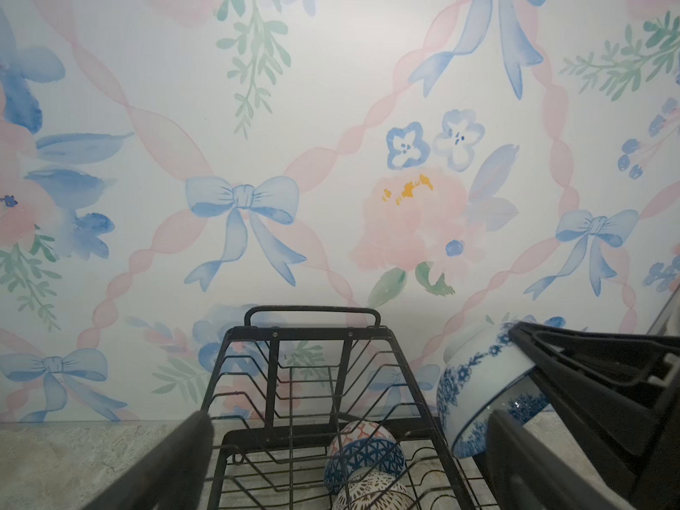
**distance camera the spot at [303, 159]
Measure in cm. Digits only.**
37.7

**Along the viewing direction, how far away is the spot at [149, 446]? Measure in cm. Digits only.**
44.9

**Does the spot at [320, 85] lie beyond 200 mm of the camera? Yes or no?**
yes

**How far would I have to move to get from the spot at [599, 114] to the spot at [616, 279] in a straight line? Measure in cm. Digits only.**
29.1

